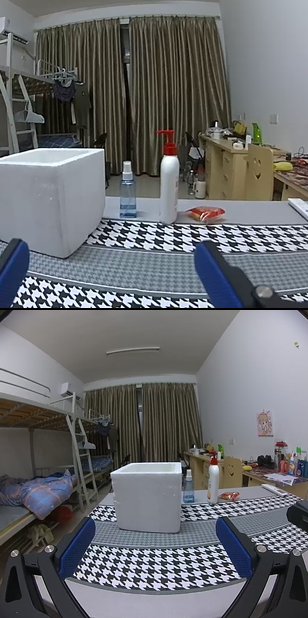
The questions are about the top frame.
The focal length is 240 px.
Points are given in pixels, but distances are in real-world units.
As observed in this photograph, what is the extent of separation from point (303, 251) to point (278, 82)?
83.26 inches

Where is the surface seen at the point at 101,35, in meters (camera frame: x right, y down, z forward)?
(-0.823, -2.074, 3.788)

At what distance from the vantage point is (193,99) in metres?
3.893

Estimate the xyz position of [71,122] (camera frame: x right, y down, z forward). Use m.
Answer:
(-1.387, -0.563, 3.968)

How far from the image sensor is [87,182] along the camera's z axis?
0.424m

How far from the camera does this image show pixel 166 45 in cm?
378.5

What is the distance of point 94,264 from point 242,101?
333.4 centimetres

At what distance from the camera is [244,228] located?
0.483m

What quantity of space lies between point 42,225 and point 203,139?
3.207 meters

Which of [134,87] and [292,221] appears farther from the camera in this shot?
[134,87]

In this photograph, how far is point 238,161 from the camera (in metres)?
1.879

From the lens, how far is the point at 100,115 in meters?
3.974

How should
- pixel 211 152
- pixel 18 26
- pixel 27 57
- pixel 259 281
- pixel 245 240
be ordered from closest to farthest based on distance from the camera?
1. pixel 259 281
2. pixel 245 240
3. pixel 211 152
4. pixel 18 26
5. pixel 27 57

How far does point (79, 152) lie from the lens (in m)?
0.491

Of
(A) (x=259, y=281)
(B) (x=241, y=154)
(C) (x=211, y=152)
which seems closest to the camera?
(A) (x=259, y=281)

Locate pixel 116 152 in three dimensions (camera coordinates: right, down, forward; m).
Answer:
(-0.633, -0.031, 4.053)

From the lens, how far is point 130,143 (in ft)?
13.464

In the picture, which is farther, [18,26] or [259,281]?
[18,26]

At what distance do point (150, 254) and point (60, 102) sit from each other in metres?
4.067

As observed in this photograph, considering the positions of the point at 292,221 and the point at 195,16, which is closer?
the point at 292,221

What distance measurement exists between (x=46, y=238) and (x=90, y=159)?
0.164m

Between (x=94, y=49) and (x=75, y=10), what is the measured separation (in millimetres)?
943

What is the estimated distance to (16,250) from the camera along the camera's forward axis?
0.091m
